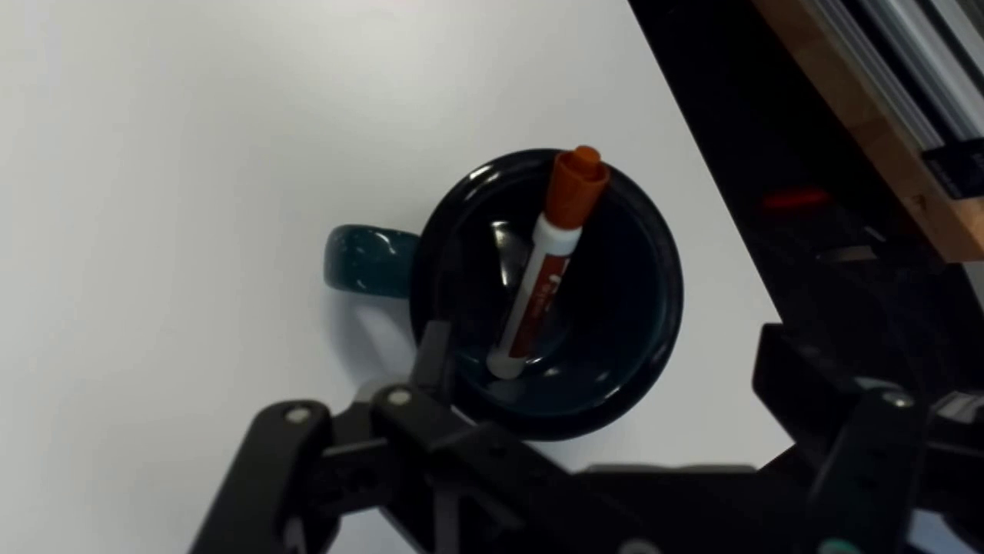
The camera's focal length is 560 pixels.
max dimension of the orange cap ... 1 inch
